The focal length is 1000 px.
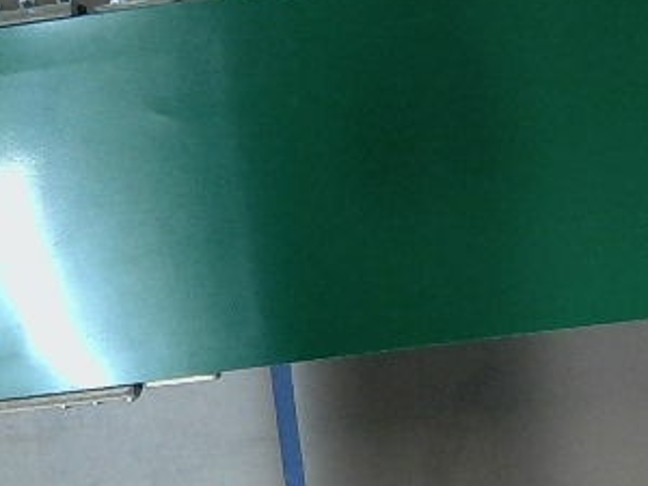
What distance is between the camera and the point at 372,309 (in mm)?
406

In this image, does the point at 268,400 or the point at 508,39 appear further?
the point at 268,400

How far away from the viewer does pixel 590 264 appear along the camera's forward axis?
1.334ft

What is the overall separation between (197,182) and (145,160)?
0.073 ft

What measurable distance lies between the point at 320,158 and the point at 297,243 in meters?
0.035

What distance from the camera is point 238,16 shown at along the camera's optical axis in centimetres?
38.3

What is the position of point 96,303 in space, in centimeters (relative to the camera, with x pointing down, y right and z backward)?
(2.5, -9.3, -40.0)

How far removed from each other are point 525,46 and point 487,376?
172 mm

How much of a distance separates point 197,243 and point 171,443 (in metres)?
0.137

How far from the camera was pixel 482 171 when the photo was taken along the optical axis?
0.398 metres

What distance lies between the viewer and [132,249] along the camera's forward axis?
39.7cm

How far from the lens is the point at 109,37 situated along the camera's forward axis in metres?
0.383

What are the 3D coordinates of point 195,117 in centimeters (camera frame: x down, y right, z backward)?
(-4.9, -5.0, -39.0)

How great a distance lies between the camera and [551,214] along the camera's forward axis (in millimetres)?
403

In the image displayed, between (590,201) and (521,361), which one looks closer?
(590,201)

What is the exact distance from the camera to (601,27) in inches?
15.37

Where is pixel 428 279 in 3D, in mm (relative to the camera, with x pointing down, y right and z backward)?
(15, 42, -405)

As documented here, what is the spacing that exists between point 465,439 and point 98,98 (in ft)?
0.804

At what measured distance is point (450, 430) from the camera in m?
0.494

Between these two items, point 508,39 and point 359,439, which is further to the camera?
point 359,439
